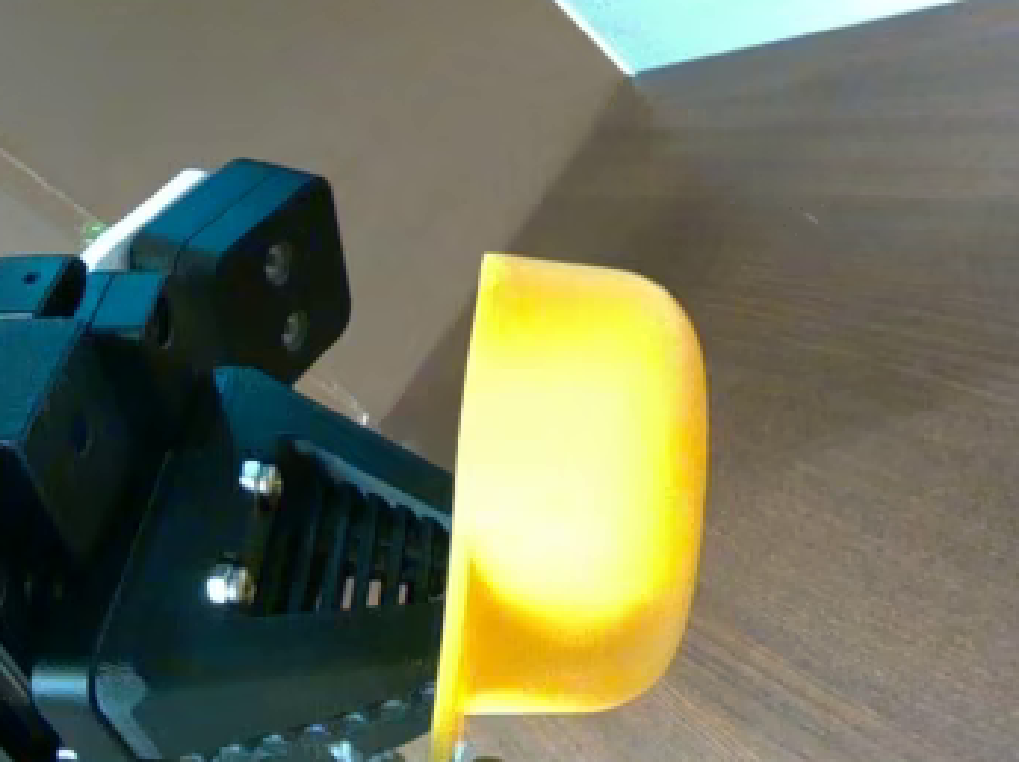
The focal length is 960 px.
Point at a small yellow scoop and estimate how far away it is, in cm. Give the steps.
Position in the image: (586, 382)
Edges: (559, 709), (599, 271)
Apparent span = √((599 - 559)² + (709 - 271)²) = 440 px
True span ≈ 5.3 cm
Depth = focal length · true span / apparent span = 960 · 5.3 / 440 = 11.6 cm
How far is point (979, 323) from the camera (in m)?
0.43
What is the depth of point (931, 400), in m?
0.42
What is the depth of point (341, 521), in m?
0.16
